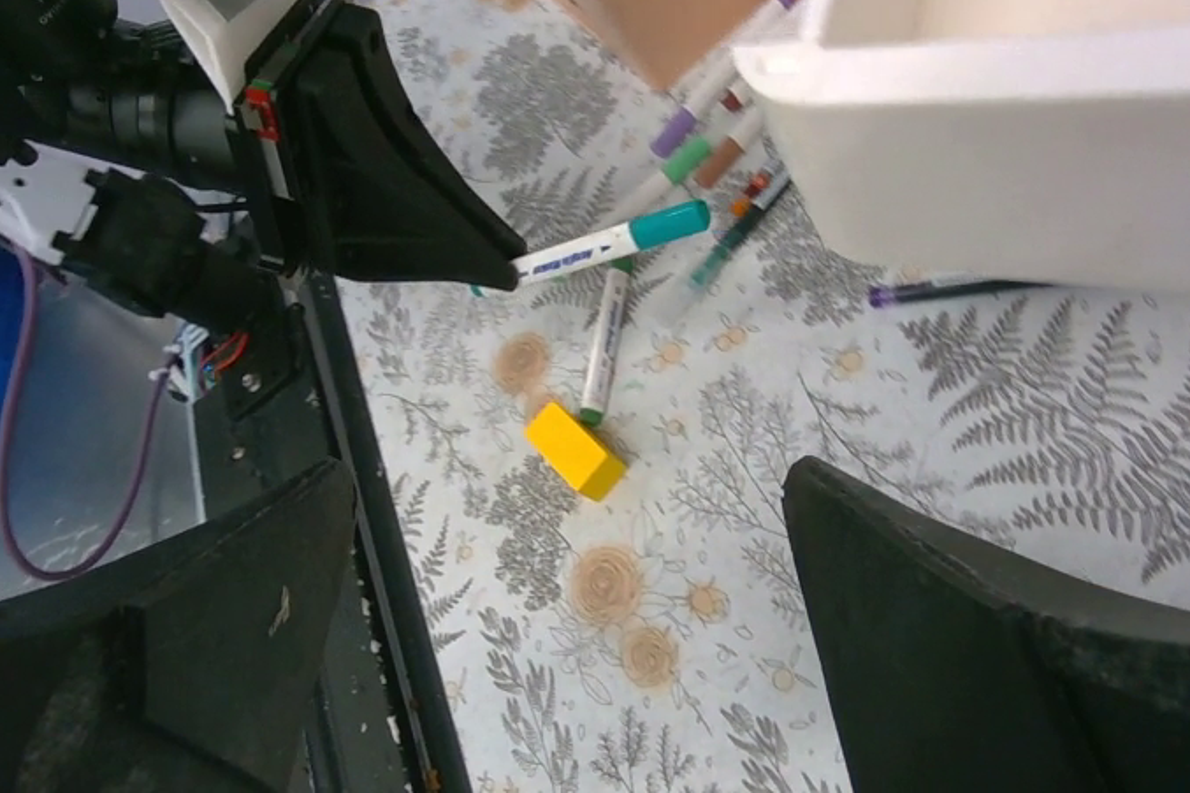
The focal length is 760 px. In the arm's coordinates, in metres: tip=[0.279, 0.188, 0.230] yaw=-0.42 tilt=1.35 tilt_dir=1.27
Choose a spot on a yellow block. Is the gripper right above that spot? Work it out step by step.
Yellow block: at (568, 445)
Going straight down, the gripper lands at: (828, 618)
Error right in the picture ≈ -0.114 m
Error up in the picture ≈ 0.093 m
Picture right, in the arm's axes = (cos(yaw), sin(yaw)) = (cos(-0.42), sin(-0.42)) = (0.913, -0.408)
Picture up, in the arm's axes = (-sin(yaw), cos(yaw)) = (0.408, 0.913)
Move = error right × picture right + error up × picture up = -0.114 × (0.913, -0.408) + 0.093 × (0.408, 0.913) = (-0.066, 0.131) m
New position = tip + move = (0.279, 0.188) + (-0.066, 0.131) = (0.213, 0.319) m
Length of the move = √((-0.066)² + 0.131²) = 0.147 m
Lined up (within 0.02 m)? 0.147 ≥ 0.02, so no
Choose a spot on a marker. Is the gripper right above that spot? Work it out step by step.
Marker: at (677, 222)
Going straight down, the gripper lands at: (828, 618)
Error right in the picture ≈ -0.011 m
Error up in the picture ≈ 0.133 m
Picture right, in the arm's axes = (cos(yaw), sin(yaw)) = (cos(-0.42), sin(-0.42)) = (0.913, -0.408)
Picture up, in the arm's axes = (-sin(yaw), cos(yaw)) = (0.408, 0.913)
Move = error right × picture right + error up × picture up = -0.011 × (0.913, -0.408) + 0.133 × (0.408, 0.913) = (0.044, 0.126) m
New position = tip + move = (0.279, 0.188) + (0.044, 0.126) = (0.323, 0.314) m
Length of the move = √(0.044² + 0.126²) = 0.133 m
Lined up (within 0.02 m)? 0.133 ≥ 0.02, so no
